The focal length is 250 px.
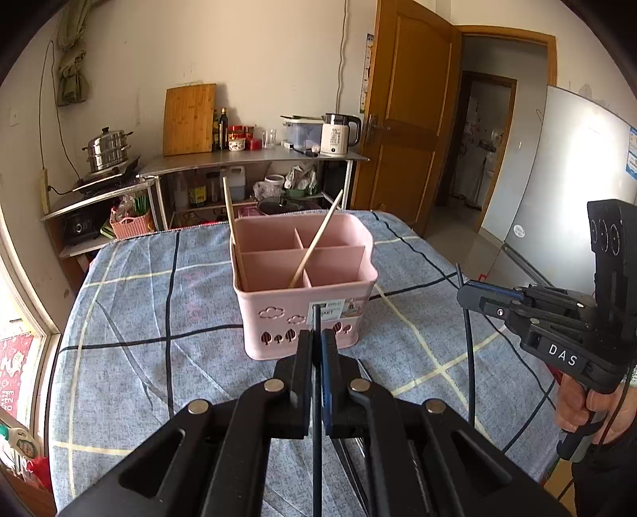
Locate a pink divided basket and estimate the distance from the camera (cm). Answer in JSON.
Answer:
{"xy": [279, 310], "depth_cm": 24.0}

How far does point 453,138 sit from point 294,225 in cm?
331.1

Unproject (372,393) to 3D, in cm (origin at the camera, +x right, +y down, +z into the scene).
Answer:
(1.9, 4.1, 7.4)

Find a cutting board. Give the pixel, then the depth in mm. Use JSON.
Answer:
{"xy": [189, 119], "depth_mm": 1069}

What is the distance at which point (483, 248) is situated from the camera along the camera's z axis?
218.9 cm

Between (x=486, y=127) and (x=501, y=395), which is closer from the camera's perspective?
(x=501, y=395)

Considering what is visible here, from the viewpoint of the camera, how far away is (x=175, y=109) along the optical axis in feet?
3.295

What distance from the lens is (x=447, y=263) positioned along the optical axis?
0.477 m

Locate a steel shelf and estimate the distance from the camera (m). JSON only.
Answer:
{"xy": [255, 157], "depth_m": 1.089}

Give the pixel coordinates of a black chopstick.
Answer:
(317, 438)

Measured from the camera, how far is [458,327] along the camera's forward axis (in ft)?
1.103

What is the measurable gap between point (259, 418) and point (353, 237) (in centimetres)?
25.5

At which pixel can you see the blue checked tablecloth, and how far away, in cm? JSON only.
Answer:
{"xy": [159, 302], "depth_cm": 32.3}

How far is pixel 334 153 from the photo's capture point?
1.169 meters

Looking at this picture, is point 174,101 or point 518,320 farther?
point 174,101

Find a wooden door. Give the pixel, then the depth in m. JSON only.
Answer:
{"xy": [410, 131], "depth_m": 1.328}

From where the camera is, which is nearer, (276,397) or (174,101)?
(276,397)

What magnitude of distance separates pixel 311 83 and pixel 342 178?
0.700m

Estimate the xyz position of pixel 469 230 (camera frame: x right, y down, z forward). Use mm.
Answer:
(1887, -531, 2522)

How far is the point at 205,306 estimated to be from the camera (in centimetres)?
33.0

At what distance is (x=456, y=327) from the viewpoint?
336 mm

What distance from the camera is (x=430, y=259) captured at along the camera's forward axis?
1.600 feet

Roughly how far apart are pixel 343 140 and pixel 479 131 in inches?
122.08
